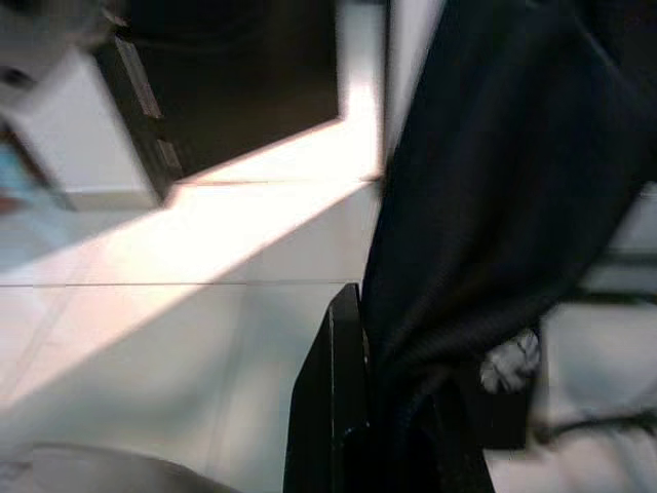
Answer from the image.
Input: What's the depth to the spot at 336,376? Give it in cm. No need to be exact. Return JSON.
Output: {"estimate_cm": 7}
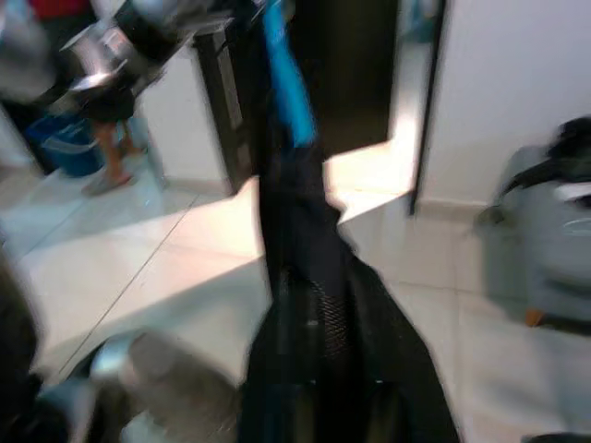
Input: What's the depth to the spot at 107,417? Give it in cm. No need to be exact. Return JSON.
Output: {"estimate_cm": 37}
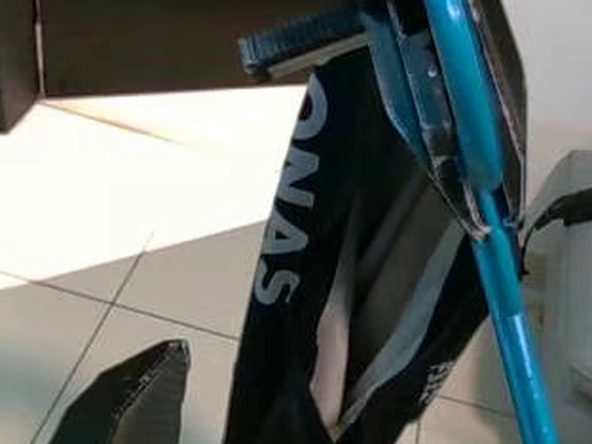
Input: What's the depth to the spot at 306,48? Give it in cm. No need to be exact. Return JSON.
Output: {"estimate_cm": 21}
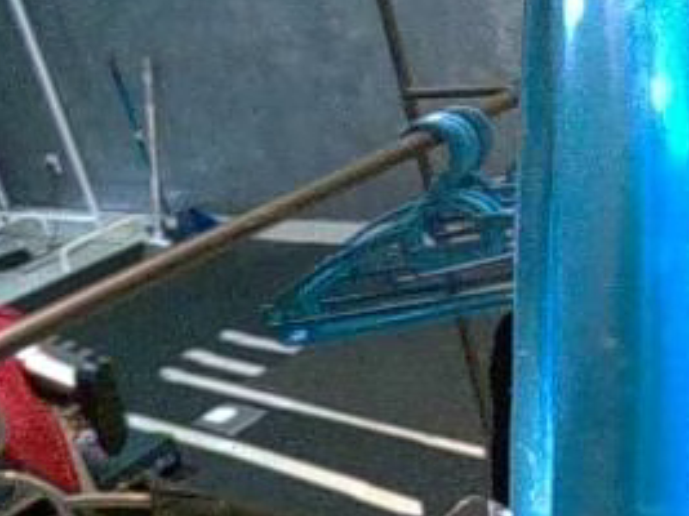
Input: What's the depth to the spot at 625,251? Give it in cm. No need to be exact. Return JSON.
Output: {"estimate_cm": 6}
